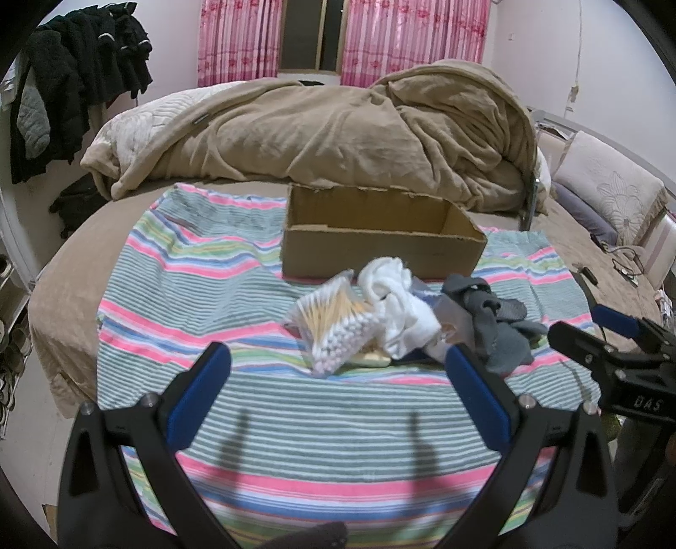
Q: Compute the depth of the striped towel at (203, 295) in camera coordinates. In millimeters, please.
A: 283
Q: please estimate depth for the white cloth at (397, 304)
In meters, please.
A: 0.212
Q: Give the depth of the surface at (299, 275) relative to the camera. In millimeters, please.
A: 295
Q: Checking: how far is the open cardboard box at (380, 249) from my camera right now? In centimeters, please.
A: 27.8
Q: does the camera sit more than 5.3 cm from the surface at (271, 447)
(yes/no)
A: Yes.
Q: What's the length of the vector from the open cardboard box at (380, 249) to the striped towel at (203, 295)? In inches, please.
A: 8.5
